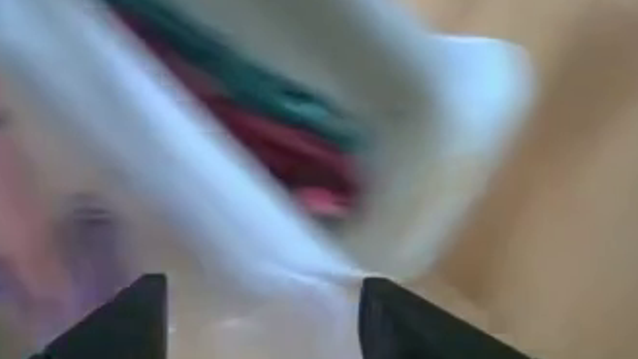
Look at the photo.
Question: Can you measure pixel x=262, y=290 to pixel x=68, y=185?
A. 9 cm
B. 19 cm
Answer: A

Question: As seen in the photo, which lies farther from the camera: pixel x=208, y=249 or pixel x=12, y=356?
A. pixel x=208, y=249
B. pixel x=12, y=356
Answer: A

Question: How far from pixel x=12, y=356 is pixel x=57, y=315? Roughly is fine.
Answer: 2 cm

